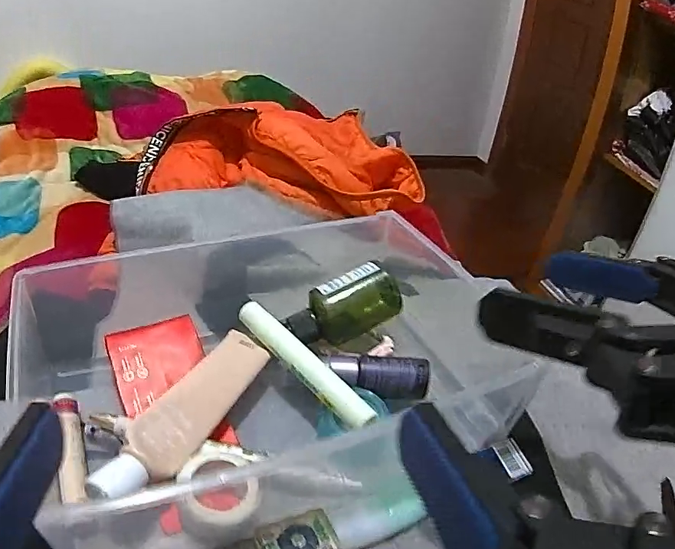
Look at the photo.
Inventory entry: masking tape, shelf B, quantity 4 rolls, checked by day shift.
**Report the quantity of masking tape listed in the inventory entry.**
4 rolls

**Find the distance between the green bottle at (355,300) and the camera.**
30.2 centimetres

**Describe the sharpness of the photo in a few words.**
Somewhat soft and grainy

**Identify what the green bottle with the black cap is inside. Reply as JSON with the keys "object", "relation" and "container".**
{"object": "green bottle", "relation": "in", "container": "clear plastic bin"}

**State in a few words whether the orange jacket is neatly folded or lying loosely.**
Lying loosely

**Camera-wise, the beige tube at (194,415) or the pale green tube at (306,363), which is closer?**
the beige tube

